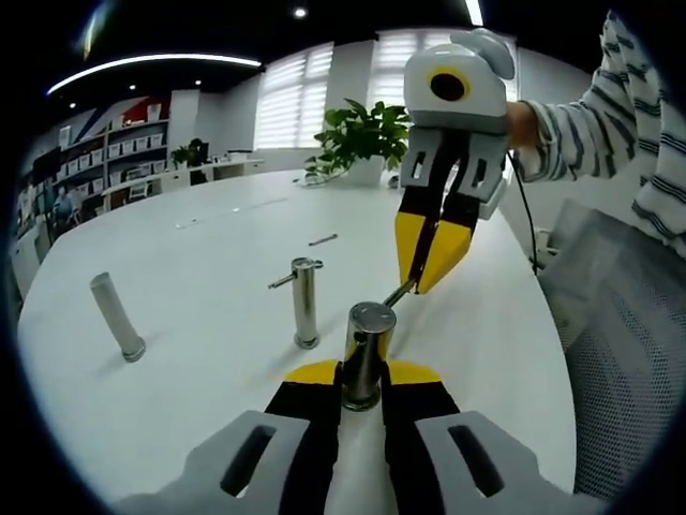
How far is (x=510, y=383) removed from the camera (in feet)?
0.400

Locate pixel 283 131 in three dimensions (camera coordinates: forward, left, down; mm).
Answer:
(3095, 1202, -2113)

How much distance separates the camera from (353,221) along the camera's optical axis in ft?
1.366

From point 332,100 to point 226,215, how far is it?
2893 mm

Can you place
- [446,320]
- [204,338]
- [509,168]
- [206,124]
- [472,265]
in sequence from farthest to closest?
[206,124]
[509,168]
[472,265]
[446,320]
[204,338]

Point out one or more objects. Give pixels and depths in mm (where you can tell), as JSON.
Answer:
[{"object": "potted plant", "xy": [359, 141], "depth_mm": 749}, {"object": "cotter pin", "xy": [397, 293]}, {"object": "upright metal pin", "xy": [364, 346], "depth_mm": 85}]

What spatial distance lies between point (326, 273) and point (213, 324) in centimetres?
12.8

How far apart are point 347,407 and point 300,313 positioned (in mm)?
64

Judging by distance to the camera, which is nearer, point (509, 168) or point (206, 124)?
point (509, 168)

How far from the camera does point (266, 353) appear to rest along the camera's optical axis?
13.7cm

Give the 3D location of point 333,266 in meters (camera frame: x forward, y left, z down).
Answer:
(0.256, 0.027, 0.005)

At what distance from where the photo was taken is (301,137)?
297.1 cm

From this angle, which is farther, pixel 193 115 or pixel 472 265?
pixel 193 115

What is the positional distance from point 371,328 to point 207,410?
10.9 cm

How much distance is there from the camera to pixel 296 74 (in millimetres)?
2613

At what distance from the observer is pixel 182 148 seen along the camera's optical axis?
6.912 feet

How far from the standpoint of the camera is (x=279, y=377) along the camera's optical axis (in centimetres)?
12.2

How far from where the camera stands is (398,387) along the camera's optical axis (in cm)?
7.7
